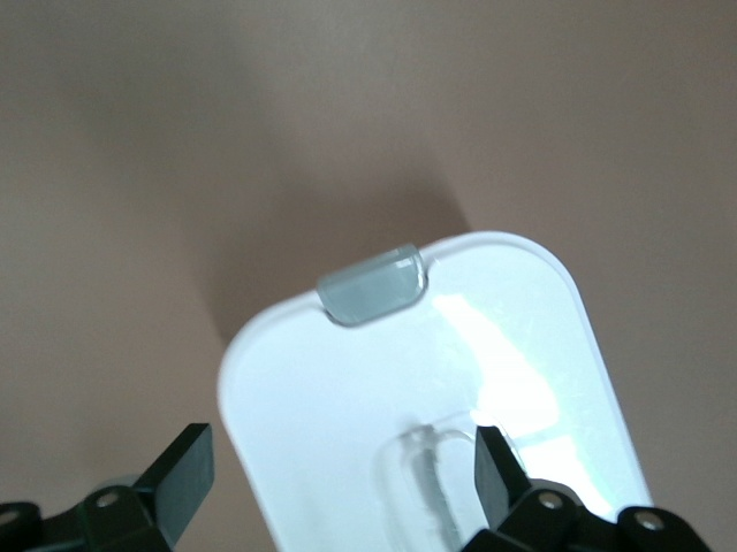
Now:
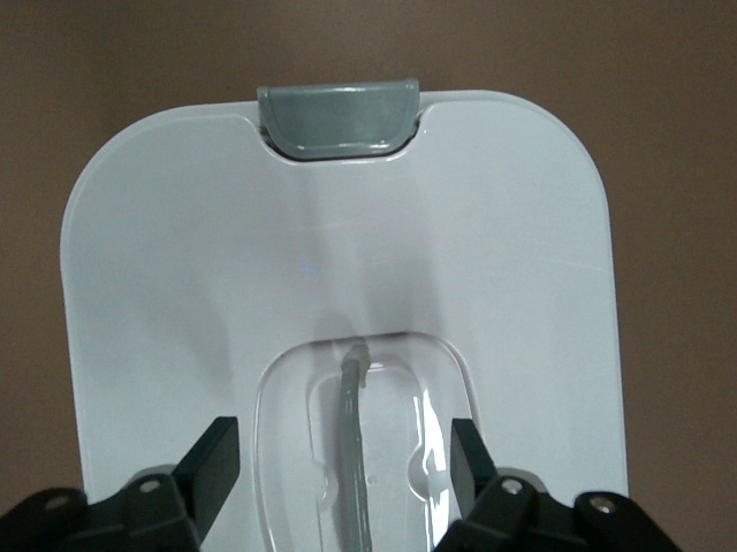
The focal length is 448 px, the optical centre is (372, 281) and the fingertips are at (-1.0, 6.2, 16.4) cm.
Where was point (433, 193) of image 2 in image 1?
[449, 320]
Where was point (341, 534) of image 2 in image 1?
[448, 548]
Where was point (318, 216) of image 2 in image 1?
[377, 357]
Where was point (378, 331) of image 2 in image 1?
[437, 418]
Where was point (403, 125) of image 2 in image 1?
[416, 284]
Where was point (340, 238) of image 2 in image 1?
[395, 367]
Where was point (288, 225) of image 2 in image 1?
[359, 368]
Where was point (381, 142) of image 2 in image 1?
[404, 299]
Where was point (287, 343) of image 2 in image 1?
[380, 441]
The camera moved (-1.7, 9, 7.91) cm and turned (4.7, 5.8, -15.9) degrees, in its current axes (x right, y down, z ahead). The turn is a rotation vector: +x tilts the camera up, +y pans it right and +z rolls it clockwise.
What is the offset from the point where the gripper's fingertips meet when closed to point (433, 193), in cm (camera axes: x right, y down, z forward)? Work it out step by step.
Same point in image 1: (449, 320)
Lens distortion: small
With the camera's turn undone = (449, 320) rotated by (-4.7, -5.8, 15.9) degrees = (385, 370)
Disparity in y = 370 − 193 = 177 px
Pixels from centre = 370 − 281 = 89 px
Depth = (focal length × move down − pixels from centre × move ahead) ÷ disparity = (448 × 9 − 89 × 7.91) ÷ 177 = (4032 − 703.99) ÷ 177 = 3328.01 ÷ 177 = 18.8 cm
Right of the camera = (x − centre x) × depth ÷ focal length = (433 − 372) × 18.8 ÷ 448 = 2.6 cm
Down from the camera = (y − centre y) × depth ÷ focal length = (193 − 281) × 18.8 ÷ 448 = -3.7 cm
Offset = (right, down, depth) − fingertips = (2.6, -3.7, 18.8) − (-1.0, 6.2, 16.4) = (3.6, -9.9, 2.4) cm
Is that point where the fingertips would close? no
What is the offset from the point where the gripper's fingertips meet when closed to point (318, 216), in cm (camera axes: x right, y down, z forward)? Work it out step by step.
Same point in image 1: (377, 357)
Lens distortion: small
With the camera's turn undone = (377, 357) rotated by (-4.7, -5.8, 15.9) degrees = (305, 388)
Disparity in y = 388 − 216 = 172 px
Pixels from centre = 388 − 281 = 107 px
Depth = (focal length × move down − pixels from centre × move ahead) ÷ disparity = (448 × 9 − 107 × 7.91) ÷ 172 = (4032 − 846.37) ÷ 172 = 3185.63 ÷ 172 = 18.5 cm
Right of the camera = (x − centre x) × depth ÷ focal length = (318 − 372) × 18.5 ÷ 448 = -2.2 cm
Down from the camera = (y − centre y) × depth ÷ focal length = (216 − 281) × 18.5 ÷ 448 = -2.7 cm
Offset = (right, down, depth) − fingertips = (-2.2, -2.7, 18.5) − (-1.0, 6.2, 16.4) = (-1.2, -8.9, 2.1) cm
Is that point where the fingertips would close? no
